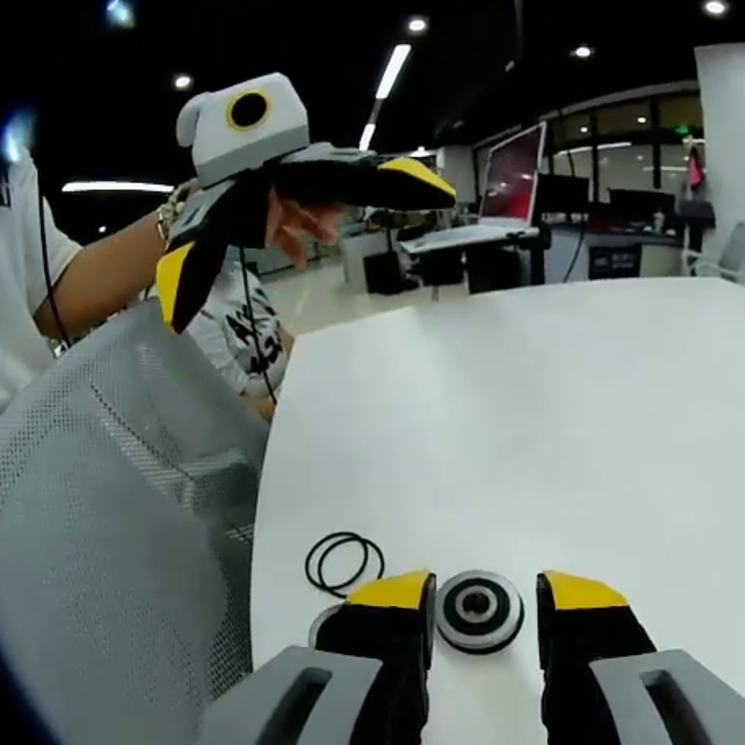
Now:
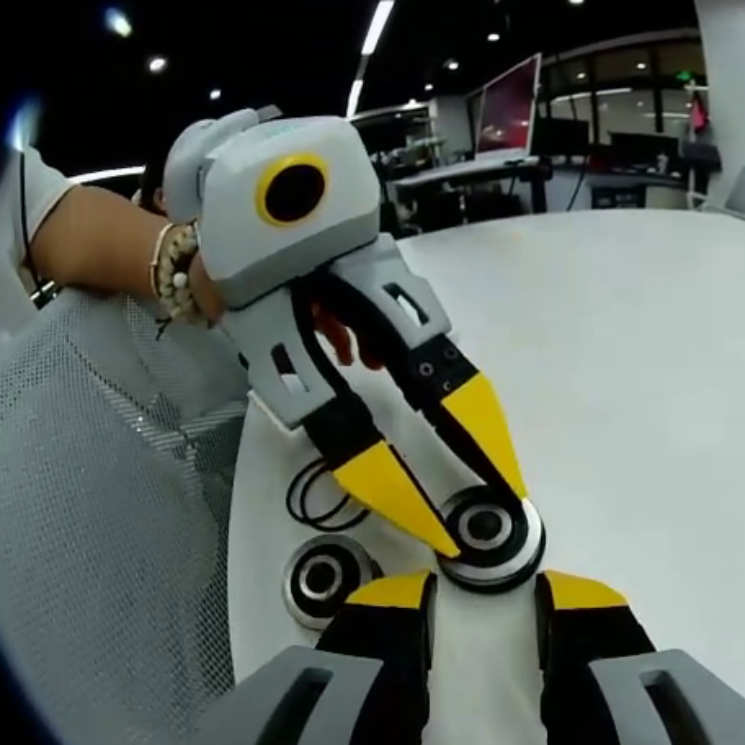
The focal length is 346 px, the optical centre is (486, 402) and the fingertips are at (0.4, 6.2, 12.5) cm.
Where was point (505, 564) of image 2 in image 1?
[492, 632]
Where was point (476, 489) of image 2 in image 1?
[469, 575]
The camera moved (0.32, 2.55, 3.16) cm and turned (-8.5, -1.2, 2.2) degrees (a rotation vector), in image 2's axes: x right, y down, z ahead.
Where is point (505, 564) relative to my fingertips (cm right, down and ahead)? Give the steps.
In image 1: (492, 632)
Lens distortion: too large to triangulate
Depth ≈ 11.0 cm
Right of the camera ≈ 0.7 cm
Down from the camera ≈ 5.6 cm
From the fingertips = (right, down, depth) - fingertips = (0.7, 5.6, 11.0) - (0.4, 6.2, 12.5) = (0.3, -0.6, -1.5) cm
Between the fingers? yes
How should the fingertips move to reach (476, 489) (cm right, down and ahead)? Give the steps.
In image 1: (469, 575)
Lens distortion: too large to triangulate
Depth ≈ 13.4 cm
Right of the camera = (x - centre x) · depth / focal length = (476 - 486) · 13.4 / 346 = -0.4 cm
Down from the camera = (y - centre y) · depth / focal length = (489 - 402) · 13.4 / 346 = 3.4 cm
From the fingertips = (right, down, depth) - fingertips = (-0.4, 3.4, 13.4) - (0.4, 6.2, 12.5) = (-0.8, -2.8, 0.9) cm
Between the fingers? no
